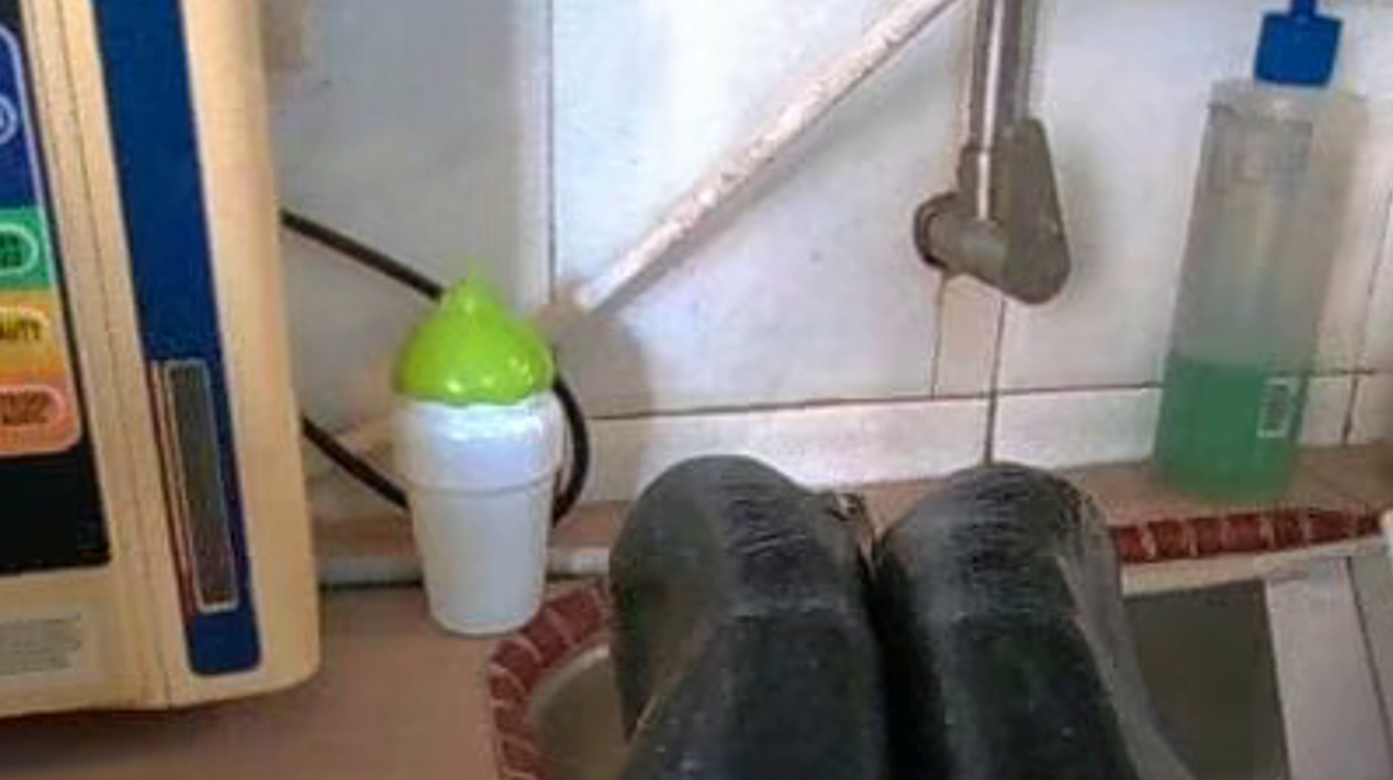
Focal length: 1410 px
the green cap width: 4 centimeters
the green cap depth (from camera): 42 centimeters
